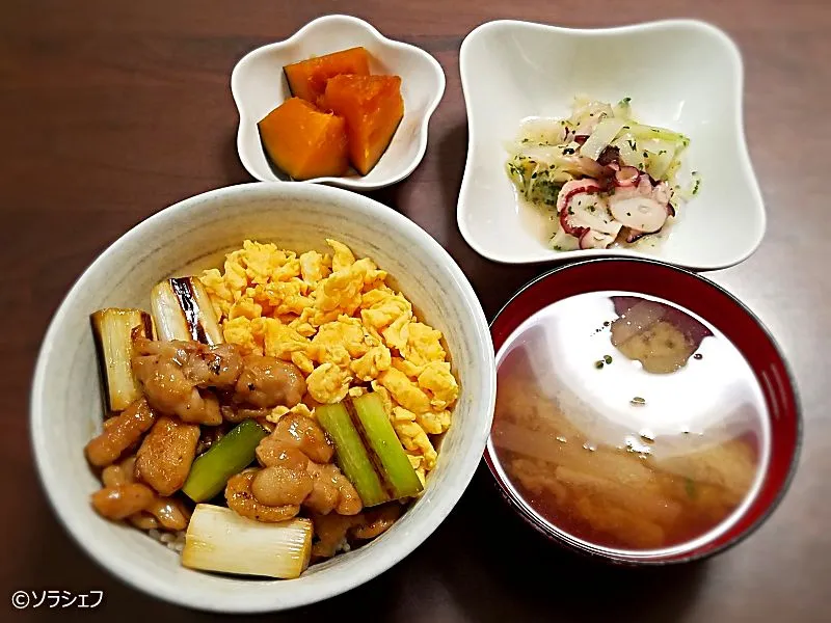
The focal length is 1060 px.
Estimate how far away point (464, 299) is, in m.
0.365
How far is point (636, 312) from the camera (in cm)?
44.5
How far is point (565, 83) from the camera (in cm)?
54.8
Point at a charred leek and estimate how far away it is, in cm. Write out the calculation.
Pixel: (245, 544)
Endpoints: (185, 537), (311, 551)
Size in the image = √((311 − 185)² + (551 − 537)²) = 127 px
Actual size ≈ 4.1 cm
Distance = focal length × actual size / size in the image = 1060 × 4.1 / 127 = 34.2 cm
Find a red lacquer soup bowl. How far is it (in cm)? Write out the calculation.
Pixel: (641, 411)
Endpoints: (504, 308), (772, 511)
Size in the image = √((772 − 504)² + (511 − 308)²) = 336 px
Actual size ≈ 13.5 cm
Distance = focal length × actual size / size in the image = 1060 × 13.5 / 336 = 42.6 cm
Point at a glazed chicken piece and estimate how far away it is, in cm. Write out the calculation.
Pixel: (302, 469)
Endpoints: (268, 436), (353, 514)
Size in the image = √((353 − 268)² + (514 − 436)²) = 115 px
Actual size ≈ 3.8 cm
Distance = focal length × actual size / size in the image = 1060 × 3.8 / 115 = 35.0 cm
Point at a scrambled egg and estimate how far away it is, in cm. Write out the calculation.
Pixel: (338, 335)
Endpoints: (225, 259), (450, 412)
Size in the image = √((450 − 225)² + (412 − 259)²) = 272 px
Actual size ≈ 9.9 cm
Distance = focal length × actual size / size in the image = 1060 × 9.9 / 272 = 38.6 cm
